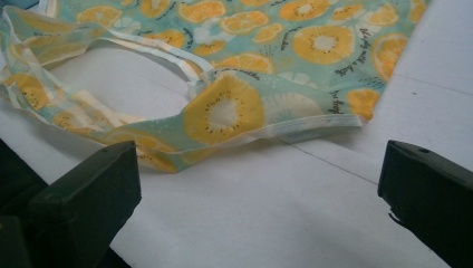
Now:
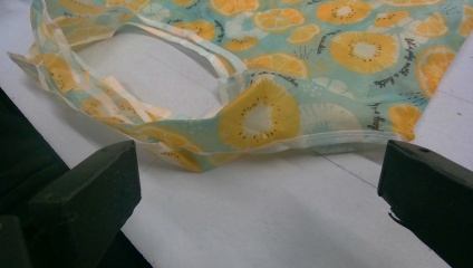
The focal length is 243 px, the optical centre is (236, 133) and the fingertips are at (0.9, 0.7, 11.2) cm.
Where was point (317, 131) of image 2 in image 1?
[281, 119]
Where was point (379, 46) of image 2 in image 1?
[337, 38]
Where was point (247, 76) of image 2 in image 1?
[211, 74]
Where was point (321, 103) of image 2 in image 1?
[283, 93]
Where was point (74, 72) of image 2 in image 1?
[47, 89]
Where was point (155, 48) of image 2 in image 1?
[127, 60]
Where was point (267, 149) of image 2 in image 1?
[235, 141]
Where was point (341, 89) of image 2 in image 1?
[305, 81]
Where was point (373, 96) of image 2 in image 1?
[334, 85]
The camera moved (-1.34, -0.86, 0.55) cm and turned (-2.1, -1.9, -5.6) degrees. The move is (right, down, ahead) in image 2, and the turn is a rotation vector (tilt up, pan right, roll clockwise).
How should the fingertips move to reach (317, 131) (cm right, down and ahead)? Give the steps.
Match in image 1: (281, 119)
Lens distortion: small
With the camera's turn undone = (281, 119) rotated by (2.1, 1.9, 5.6) degrees = (291, 115)
Disparity in x = 291 - 317 = -26 px
Pixels from centre = 291 - 236 = 55 px
Depth = (focal length * move right - pixels from centre * move ahead) / disparity = (243 * (-1.34) - 55 * 0.55) / (-26) = (-325.62 - 30.25) / (-26) = -355.87 / (-26) = 13.7 cm
Right of the camera = (x - centre x) * depth / focal length = (317 - 236) * 13.7 / 243 = 4.6 cm
Down from the camera = (y - centre y) * depth / focal length = (131 - 133) * 13.7 / 243 = -0.1 cm
Offset = (right, down, depth) - fingertips = (4.6, -0.1, 13.7) - (0.9, 0.7, 11.2) = (3.7, -0.8, 2.5) cm
Between the fingers? no
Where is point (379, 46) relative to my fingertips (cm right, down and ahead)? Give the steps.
Match in image 1: (337, 38)
Lens distortion: small
With the camera's turn undone = (337, 38) rotated by (2.1, 1.9, 5.6) degrees = (358, 37)
Disparity in x = 358 - 379 = -21 px
Pixels from centre = 358 - 236 = 122 px
Depth = (focal length * move right - pixels from centre * move ahead) / disparity = (243 * (-1.34) - 122 * 0.55) / (-21) = (-325.62 - 67.1) / (-21) = -392.72 / (-21) = 18.7 cm
Right of the camera ≈ 11.2 cm
Down from the camera ≈ -6.8 cm
Offset = (right, down, depth) - fingertips = (11.2, -6.8, 18.7) - (0.9, 0.7, 11.2) = (10.3, -7.5, 7.5) cm
Between the fingers? no
